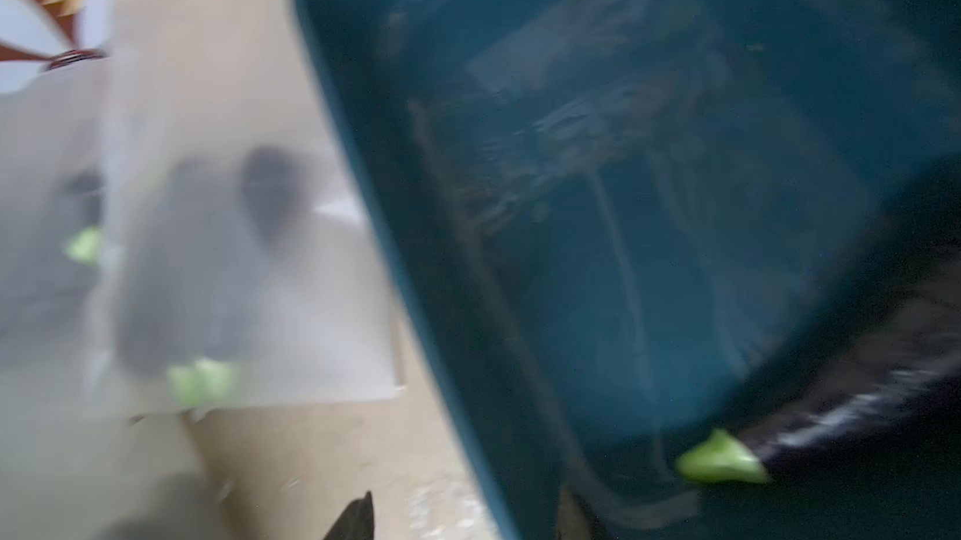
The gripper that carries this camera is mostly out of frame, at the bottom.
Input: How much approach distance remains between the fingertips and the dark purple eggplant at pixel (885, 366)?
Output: 55 millimetres
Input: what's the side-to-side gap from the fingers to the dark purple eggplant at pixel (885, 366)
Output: right: 152 millimetres
